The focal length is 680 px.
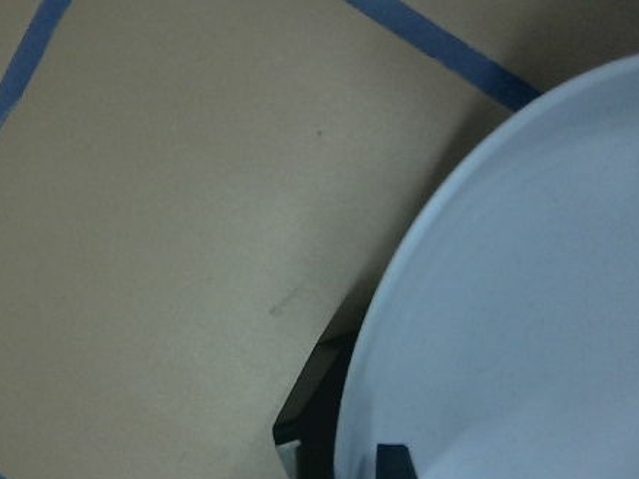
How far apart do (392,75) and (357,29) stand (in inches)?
0.74

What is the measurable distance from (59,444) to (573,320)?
19.5 cm

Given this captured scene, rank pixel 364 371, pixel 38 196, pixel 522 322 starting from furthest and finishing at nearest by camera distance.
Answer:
pixel 38 196 > pixel 522 322 > pixel 364 371

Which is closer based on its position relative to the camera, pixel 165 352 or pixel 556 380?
pixel 556 380

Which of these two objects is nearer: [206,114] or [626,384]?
[626,384]

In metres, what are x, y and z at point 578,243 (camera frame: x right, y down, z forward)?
(0.070, 0.001, 0.186)

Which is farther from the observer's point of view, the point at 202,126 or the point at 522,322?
the point at 202,126

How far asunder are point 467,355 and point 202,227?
4.14 inches

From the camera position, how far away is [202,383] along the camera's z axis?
0.249 metres

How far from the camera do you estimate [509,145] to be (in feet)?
0.518

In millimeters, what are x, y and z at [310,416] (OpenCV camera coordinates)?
(-2, 44, 168)

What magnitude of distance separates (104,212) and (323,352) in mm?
95

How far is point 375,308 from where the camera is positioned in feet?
0.506

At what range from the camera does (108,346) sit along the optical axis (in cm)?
25.3

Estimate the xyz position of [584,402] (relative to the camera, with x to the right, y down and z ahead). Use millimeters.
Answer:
(77, 47, 199)

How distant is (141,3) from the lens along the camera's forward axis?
233mm

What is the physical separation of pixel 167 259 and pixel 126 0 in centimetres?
9.1

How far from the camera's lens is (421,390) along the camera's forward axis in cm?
18.2

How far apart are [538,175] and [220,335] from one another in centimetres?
12.7

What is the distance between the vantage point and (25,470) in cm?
26.5

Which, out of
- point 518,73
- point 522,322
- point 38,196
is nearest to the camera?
point 522,322

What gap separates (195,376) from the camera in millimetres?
249

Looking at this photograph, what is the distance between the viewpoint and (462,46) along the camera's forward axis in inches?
8.67
